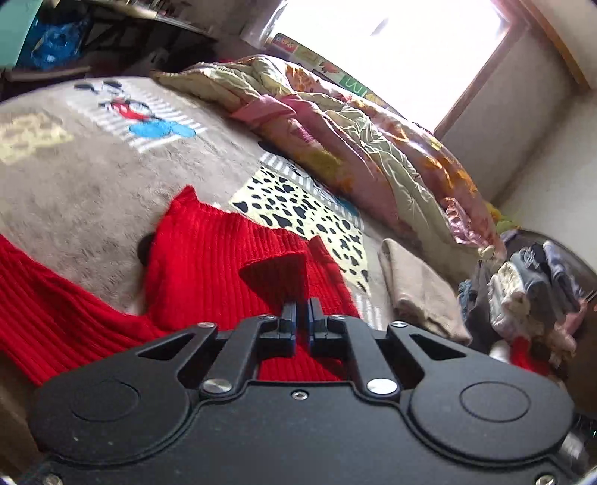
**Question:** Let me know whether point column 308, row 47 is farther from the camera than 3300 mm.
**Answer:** No

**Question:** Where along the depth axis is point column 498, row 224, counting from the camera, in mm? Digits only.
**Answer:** 1484

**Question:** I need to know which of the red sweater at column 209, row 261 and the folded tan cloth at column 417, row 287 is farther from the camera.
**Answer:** folded tan cloth

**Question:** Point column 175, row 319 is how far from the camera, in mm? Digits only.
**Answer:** 213

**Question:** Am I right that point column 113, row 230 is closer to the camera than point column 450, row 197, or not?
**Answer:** Yes

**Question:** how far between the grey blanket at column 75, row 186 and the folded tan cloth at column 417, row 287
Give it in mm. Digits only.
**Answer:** 616

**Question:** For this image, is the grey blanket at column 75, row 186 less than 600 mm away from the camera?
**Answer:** Yes

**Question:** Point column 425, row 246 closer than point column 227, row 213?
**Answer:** No

